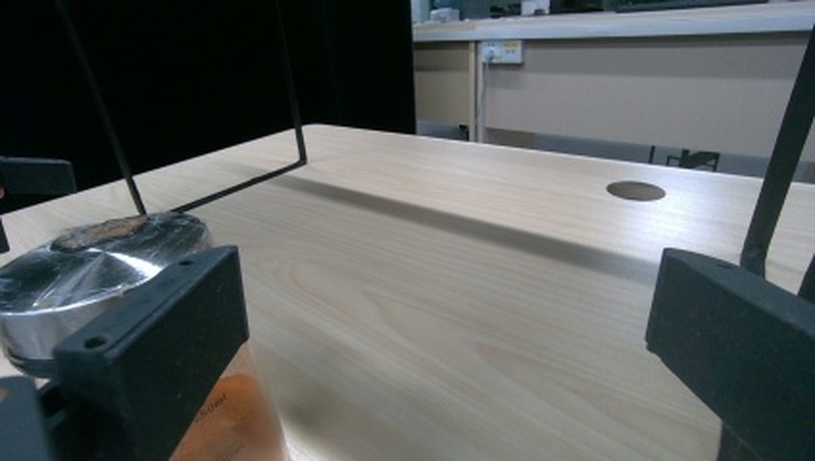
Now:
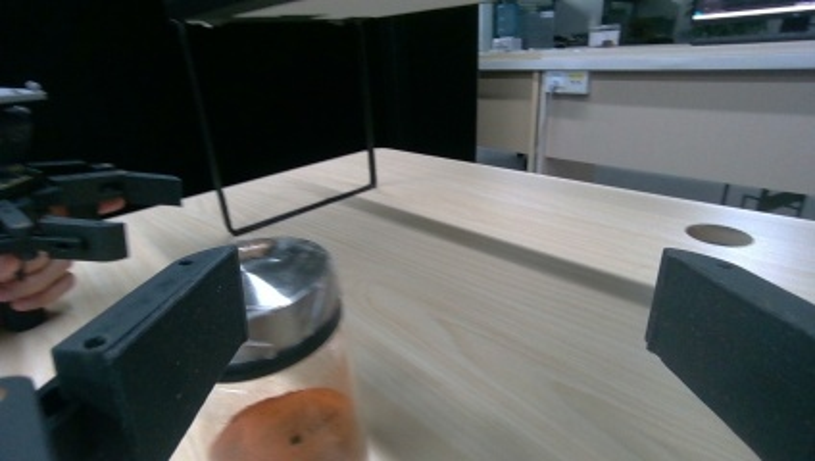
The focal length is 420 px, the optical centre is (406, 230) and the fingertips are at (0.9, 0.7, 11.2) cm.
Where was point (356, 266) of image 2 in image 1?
[282, 244]
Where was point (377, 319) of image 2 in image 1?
[302, 297]
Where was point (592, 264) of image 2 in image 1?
[524, 227]
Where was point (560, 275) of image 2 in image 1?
[488, 239]
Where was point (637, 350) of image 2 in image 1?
[559, 305]
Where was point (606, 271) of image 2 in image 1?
[535, 233]
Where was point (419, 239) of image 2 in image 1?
[355, 214]
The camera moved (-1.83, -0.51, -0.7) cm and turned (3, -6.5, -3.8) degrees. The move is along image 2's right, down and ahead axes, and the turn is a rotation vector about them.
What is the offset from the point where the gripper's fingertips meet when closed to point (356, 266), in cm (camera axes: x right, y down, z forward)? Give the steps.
In image 1: (282, 244)
Lens distortion: small
Without the rotation = (282, 244) rotated by (-3, 6.5, 3.8) degrees = (331, 259)
Parallax in x = 331 - 356 = -25 px
Pixels from centre = 331 - 406 = -75 px
Depth = (focal length × move right - pixels from centre × move ahead) / parallax = (420 × (-1.83) - (-75) × (-0.7)) / (-25) = (-768.6 - 52.5) / (-25) = -821.1 / (-25) = 32.8 cm
Right of the camera = (x - centre x) × depth / focal length = (356 - 406) × 32.8 / 420 = -3.9 cm
Down from the camera = (y - centre y) × depth / focal length = (266 - 230) × 32.8 / 420 = 2.8 cm
From the fingertips = (right, down, depth) - fingertips = (-3.9, 2.8, 32.8) - (0.9, 0.7, 11.2) = (-4.8, 2.1, 21.6) cm
Would the fingertips close on that exact spot? no
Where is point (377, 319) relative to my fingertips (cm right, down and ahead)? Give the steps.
In image 1: (302, 297)
Lens distortion: small
Without the rotation = (302, 297) rotated by (-3, 6.5, 3.8) degrees = (346, 313)
Parallax in x = 346 - 377 = -31 px
Pixels from centre = 346 - 406 = -60 px
Depth = (focal length × move right - pixels from centre × move ahead) / parallax = (420 × (-1.83) - (-60) × (-0.7)) / (-31) = (-768.6 - 42) / (-31) = -810.6 / (-31) = 26.1 cm
Right of the camera = (x - centre x) × depth / focal length = (377 - 406) × 26.1 / 420 = -1.8 cm
Down from the camera = (y - centre y) × depth / focal length = (319 - 230) × 26.1 / 420 = 5.5 cm
From the fingertips = (right, down, depth) - fingertips = (-1.8, 5.5, 26.1) - (0.9, 0.7, 11.2) = (-2.7, 4.8, 14.9) cm
Would the fingertips close on that exact spot? no
